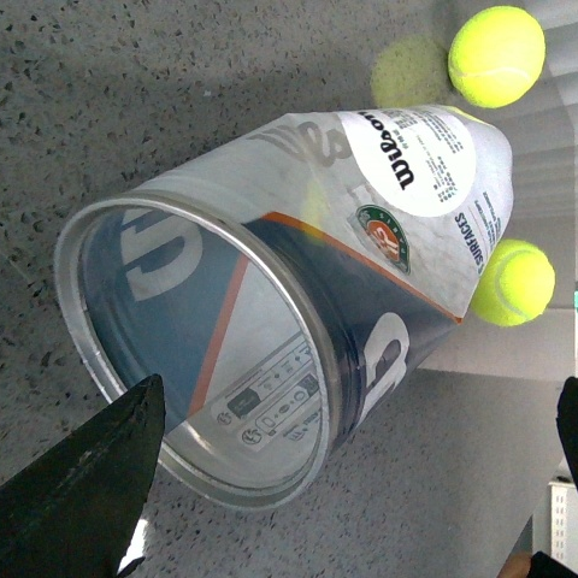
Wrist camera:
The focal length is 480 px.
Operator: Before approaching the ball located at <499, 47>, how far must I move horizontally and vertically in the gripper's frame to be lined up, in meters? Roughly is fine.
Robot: In the end effector's frame, pointing the fingers straight at the ball located at <499, 47> calls for a shift of 0.12 meters to the right and 0.05 meters up.
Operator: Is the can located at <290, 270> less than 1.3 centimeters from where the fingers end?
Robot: nope
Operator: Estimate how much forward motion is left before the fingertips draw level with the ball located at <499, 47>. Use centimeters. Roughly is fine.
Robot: Roughly 29 centimeters.
